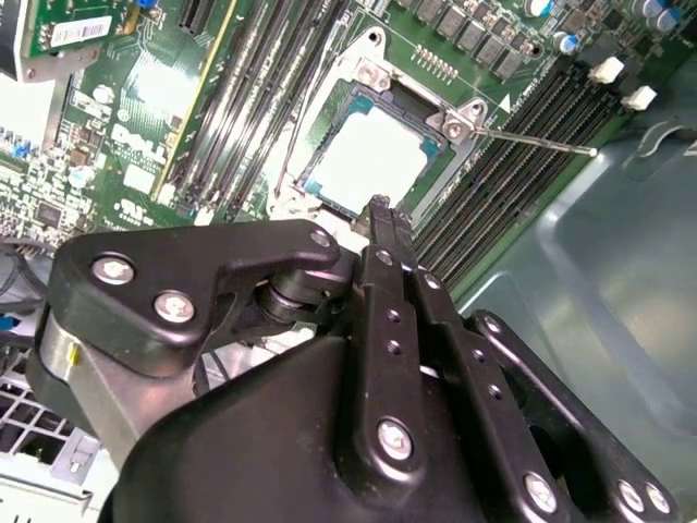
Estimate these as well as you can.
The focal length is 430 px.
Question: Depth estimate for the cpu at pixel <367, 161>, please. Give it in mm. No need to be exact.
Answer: Approximately 202mm

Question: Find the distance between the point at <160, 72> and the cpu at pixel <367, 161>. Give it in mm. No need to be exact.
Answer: Approximately 100mm

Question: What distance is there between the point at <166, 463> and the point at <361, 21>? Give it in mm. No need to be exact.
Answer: Approximately 177mm

